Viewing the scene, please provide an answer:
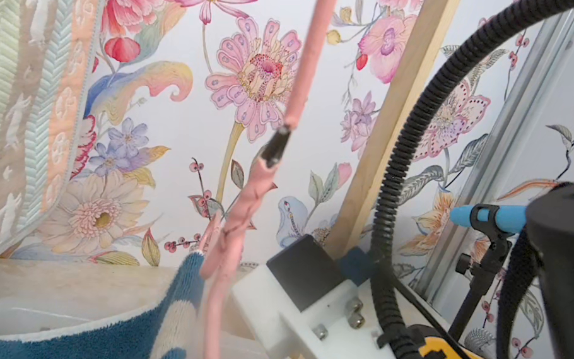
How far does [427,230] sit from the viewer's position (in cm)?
85.9

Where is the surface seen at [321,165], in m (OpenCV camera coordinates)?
(0.047, -0.022, 0.668)

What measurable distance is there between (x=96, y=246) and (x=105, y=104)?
0.182 meters

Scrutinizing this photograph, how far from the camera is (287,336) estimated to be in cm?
17.9

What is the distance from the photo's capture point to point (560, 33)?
2.530ft

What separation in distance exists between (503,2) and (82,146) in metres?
0.662

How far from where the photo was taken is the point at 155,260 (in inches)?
23.08

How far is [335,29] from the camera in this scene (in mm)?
583

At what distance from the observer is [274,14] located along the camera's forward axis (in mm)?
529

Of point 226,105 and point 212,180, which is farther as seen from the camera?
point 212,180

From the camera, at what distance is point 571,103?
76.6cm

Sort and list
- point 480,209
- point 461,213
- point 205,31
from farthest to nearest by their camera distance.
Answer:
point 461,213 → point 480,209 → point 205,31

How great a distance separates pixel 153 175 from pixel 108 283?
140mm

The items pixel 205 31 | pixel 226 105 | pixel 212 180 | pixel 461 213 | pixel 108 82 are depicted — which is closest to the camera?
pixel 108 82

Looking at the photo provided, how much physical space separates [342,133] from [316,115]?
60 mm

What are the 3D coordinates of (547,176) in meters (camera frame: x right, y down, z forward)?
(0.418, -0.009, 0.783)

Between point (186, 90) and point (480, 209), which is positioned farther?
point (480, 209)

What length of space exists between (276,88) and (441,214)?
0.444m

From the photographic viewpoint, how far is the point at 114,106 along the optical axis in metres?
0.472

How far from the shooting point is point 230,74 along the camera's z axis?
1.739ft

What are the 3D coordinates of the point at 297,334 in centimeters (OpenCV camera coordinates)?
(0.3, 5.7, 17.6)

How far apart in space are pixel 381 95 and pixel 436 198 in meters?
0.253

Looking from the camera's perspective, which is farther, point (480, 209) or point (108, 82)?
point (480, 209)
